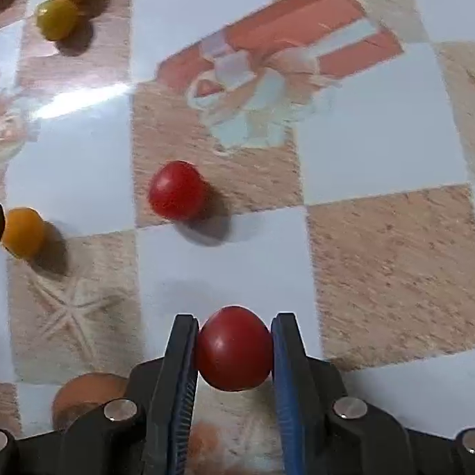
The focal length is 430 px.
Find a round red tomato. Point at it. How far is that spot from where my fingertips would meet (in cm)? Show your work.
Where the fingertips would meet: pixel (235, 338), depth ≈ 12.9 cm
Round red tomato: pixel (234, 348), depth ≈ 10.4 cm
Forward = object depth - fingertip depth = 10.4 - 12.9 = -2.5 cm
Right of the fingertips ≈ -0.1 cm
Down from the fingertips ≈ -0.5 cm
Distance = sqrt(forward^2 + right^2 + down^2) = sqrt((-2.5)^2 + (-0.1)^2 + (-0.5)^2) = 2.6 cm
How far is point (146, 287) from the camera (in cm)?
16.1
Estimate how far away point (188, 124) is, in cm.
16.9
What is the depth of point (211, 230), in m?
0.160
